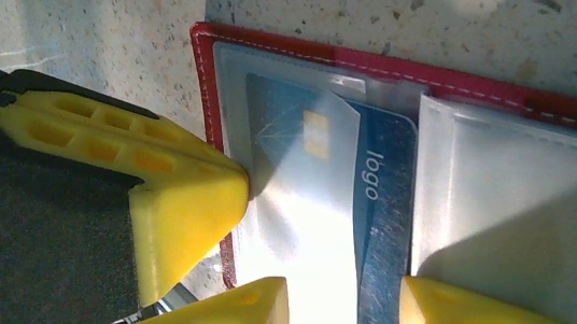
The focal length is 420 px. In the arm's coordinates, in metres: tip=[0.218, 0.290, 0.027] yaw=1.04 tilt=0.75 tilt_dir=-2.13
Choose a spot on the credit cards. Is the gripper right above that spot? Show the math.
Credit cards: pixel (381, 191)
Where the gripper would land: (380, 267)
Error right in the image ≈ 0.000 m
Error up in the image ≈ 0.021 m
Image right, in the arm's axes = (cos(yaw), sin(yaw)) = (cos(1.04), sin(1.04)) = (0.506, 0.862)
Image up, in the arm's axes = (-sin(yaw), cos(yaw)) = (-0.862, 0.506)
Move = error right · image right + error up · image up = 0.000 · (0.506, 0.862) + 0.021 · (-0.862, 0.506) = (-0.018, 0.011) m
Target = tip + move = (0.218, 0.290) + (-0.018, 0.011) = (0.200, 0.301) m
Length of the move = √((-0.018)² + 0.011²) = 0.021 m
Lined up (within 0.02 m)? 0.021 ≥ 0.02, so no
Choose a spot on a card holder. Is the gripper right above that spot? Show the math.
Card holder: pixel (444, 78)
Where the gripper would land: (380, 267)
Error right in the image ≈ 0.010 m
Error up in the image ≈ 0.048 m
Image right, in the arm's axes = (cos(yaw), sin(yaw)) = (cos(1.04), sin(1.04)) = (0.506, 0.862)
Image up, in the arm's axes = (-sin(yaw), cos(yaw)) = (-0.862, 0.506)
Move = error right · image right + error up · image up = 0.010 · (0.506, 0.862) + 0.048 · (-0.862, 0.506) = (-0.036, 0.033) m
Target = tip + move = (0.218, 0.290) + (-0.036, 0.033) = (0.182, 0.323) m
Length of the move = √((-0.036)² + 0.033²) = 0.049 m
Lined up (within 0.02 m)? 0.049 ≥ 0.02, so no
